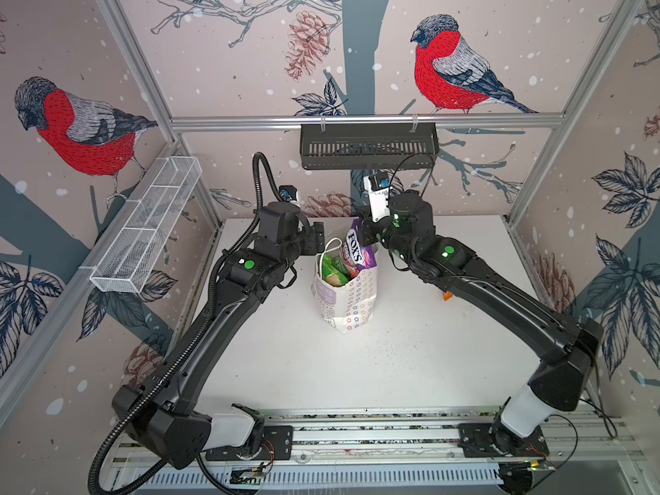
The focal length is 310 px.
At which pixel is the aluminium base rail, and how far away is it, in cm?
(400, 437), 76.1 cm
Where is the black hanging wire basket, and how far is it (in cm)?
(322, 149), 95.0 cm
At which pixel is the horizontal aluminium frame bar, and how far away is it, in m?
(304, 122), 0.952 m
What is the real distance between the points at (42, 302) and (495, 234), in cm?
130.3
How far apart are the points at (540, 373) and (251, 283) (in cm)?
46.7
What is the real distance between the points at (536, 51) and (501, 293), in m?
0.73
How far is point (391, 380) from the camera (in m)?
0.84
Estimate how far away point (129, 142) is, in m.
0.81
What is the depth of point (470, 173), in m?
1.12
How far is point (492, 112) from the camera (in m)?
0.95
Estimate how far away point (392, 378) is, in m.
0.84
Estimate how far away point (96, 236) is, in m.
0.70
